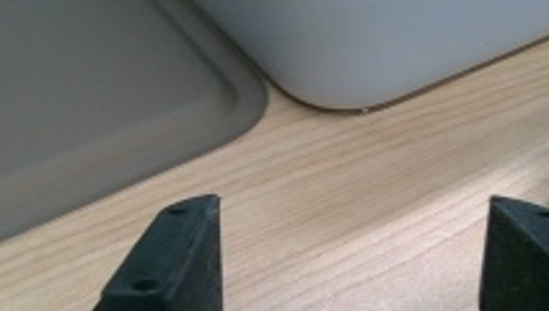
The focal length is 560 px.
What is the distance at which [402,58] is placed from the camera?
0.607 ft

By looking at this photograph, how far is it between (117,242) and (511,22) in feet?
0.510

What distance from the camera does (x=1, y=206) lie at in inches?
6.55

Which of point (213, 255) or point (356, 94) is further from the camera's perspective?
point (356, 94)

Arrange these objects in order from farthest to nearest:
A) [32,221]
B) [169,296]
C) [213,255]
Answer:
[32,221] → [213,255] → [169,296]

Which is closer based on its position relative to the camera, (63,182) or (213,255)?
(213,255)

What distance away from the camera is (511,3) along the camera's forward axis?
0.196 meters

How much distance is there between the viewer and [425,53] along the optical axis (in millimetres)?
189

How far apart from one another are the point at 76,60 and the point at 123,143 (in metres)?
0.050

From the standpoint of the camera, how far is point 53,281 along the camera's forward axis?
0.486ft

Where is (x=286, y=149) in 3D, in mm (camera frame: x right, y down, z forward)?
(4, -2, 183)

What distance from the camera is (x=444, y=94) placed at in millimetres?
203

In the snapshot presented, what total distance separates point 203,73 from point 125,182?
2.22 inches

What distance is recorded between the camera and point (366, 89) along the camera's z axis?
18.6cm

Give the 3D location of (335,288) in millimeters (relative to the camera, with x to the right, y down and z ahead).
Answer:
(16, 35, 145)

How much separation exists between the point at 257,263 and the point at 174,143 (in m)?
0.055

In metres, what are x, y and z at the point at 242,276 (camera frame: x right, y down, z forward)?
(-0.009, 0.032, 0.148)

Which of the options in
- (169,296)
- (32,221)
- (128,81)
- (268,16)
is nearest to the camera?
(169,296)

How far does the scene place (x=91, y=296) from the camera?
14.4 cm

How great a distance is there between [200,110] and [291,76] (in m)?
0.033

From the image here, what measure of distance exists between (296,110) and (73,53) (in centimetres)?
8.9

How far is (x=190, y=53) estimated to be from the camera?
21.9 cm

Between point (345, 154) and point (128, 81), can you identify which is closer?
point (345, 154)
